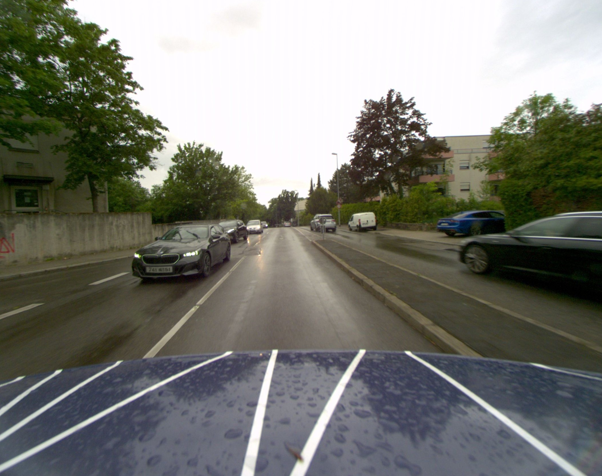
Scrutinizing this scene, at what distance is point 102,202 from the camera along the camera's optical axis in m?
17.0

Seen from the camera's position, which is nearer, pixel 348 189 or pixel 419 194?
pixel 419 194

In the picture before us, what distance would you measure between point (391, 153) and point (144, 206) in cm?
3542

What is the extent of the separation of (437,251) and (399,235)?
7.62 meters

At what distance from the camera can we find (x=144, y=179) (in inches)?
581

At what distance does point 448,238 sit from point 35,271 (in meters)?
19.2

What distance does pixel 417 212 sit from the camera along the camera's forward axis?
68.9ft

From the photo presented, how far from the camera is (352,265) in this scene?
8.01 meters

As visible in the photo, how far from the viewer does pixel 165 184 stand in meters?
37.7

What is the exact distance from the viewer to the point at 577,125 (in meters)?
11.4

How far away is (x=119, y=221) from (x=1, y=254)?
516cm

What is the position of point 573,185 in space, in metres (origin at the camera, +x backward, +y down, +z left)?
(-9.96, -1.86, -9.40)

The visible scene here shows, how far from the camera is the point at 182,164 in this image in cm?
3328

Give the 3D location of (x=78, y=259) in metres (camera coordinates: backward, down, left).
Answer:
(-11.29, 1.03, 10.53)

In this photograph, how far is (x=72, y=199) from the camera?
51.2ft

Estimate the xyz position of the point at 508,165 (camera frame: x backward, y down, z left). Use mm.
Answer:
(-13911, -3675, -10302)

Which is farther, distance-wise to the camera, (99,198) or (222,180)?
(222,180)

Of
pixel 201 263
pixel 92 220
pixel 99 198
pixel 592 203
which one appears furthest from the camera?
pixel 99 198

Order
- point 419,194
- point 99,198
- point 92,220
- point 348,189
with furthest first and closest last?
point 348,189 → point 419,194 → point 99,198 → point 92,220

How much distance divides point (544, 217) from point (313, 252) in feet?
30.3

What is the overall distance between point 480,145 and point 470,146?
139 centimetres

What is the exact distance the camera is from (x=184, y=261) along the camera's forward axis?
253 inches

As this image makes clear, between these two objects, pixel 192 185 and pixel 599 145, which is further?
pixel 192 185
